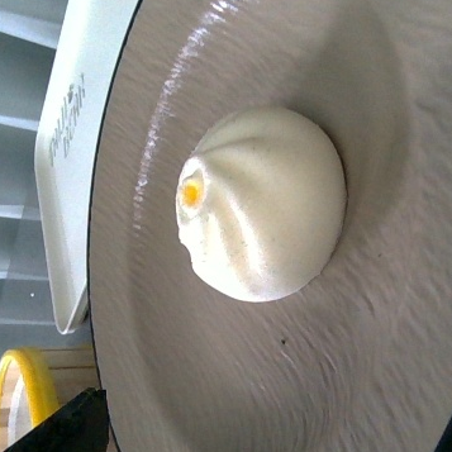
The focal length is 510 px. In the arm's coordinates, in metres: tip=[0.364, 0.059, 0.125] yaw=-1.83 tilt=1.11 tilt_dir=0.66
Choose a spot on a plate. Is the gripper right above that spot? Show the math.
Plate: at (385, 362)
Where the gripper would land: (369, 397)
Error right in the picture ≈ 0.002 m
Error up in the picture ≈ 0.008 m
Picture right, in the arm's axes = (cos(yaw), sin(yaw)) = (cos(-1.83), sin(-1.83)) = (-0.256, -0.967)
Picture up, in the arm's axes = (-sin(yaw), cos(yaw)) = (0.967, -0.256)
Move = error right × picture right + error up × picture up = 0.002 × (-0.256, -0.967) + 0.008 × (0.967, -0.256) = (0.007, -0.004) m
Goal = tip + move = (0.364, 0.059) + (0.007, -0.004) = (0.371, 0.055) m
Length of the move = √(0.007² + (-0.004)²) = 0.008 m
Lined up (within 0.02 m)? 0.008 < 0.02, so yes
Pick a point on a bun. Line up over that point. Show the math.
Bun: at (261, 205)
Where the gripper would land: (369, 397)
Error right in the picture ≈ -0.029 m
Error up in the picture ≈ 0.046 m
Picture right, in the arm's axes = (cos(yaw), sin(yaw)) = (cos(-1.83), sin(-1.83)) = (-0.256, -0.967)
Picture up, in the arm's axes = (-sin(yaw), cos(yaw)) = (0.967, -0.256)
Move = error right × picture right + error up × picture up = -0.029 × (-0.256, -0.967) + 0.046 × (0.967, -0.256) = (0.052, 0.016) m
Goal = tip + move = (0.364, 0.059) + (0.052, 0.016) = (0.416, 0.075) m
Length of the move = √(0.052² + 0.016²) = 0.054 m
Lined up before the move (within 0.02 m)? 0.054 ≥ 0.02, so no
